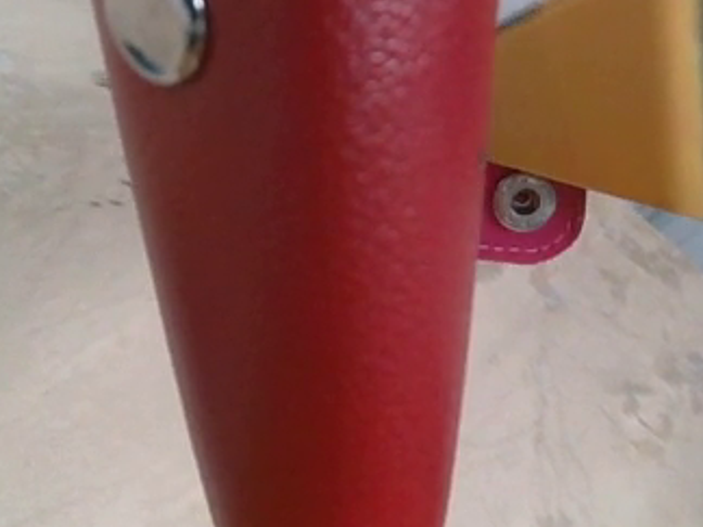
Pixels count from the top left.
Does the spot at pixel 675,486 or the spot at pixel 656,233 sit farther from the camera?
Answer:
The spot at pixel 656,233
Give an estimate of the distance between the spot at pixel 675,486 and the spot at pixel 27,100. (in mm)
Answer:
392mm
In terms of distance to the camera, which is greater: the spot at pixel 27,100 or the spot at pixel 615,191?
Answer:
The spot at pixel 27,100
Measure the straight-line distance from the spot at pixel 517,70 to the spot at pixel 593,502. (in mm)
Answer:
348mm
